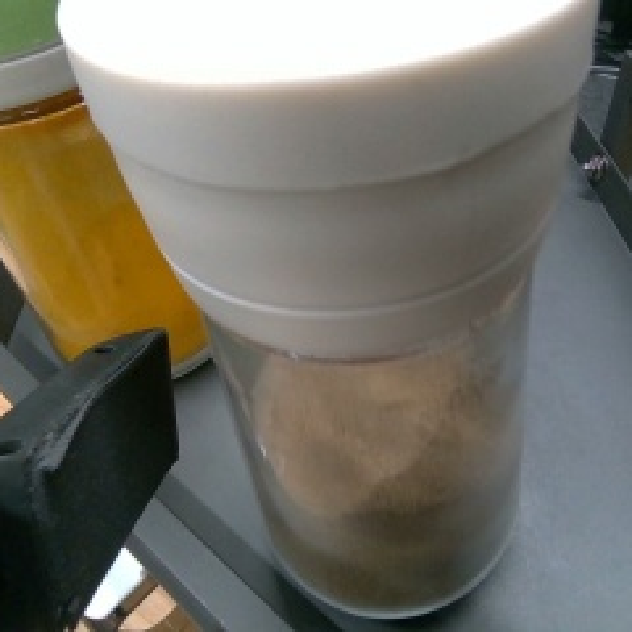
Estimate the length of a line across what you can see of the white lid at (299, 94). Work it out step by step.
Real size: about 5.0 cm
Edges: (88, 94), (572, 94)
Apparent size = 572 - 88 = 484 px
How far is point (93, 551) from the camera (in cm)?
7.0
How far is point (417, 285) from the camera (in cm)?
6.6
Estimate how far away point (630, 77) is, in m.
0.221
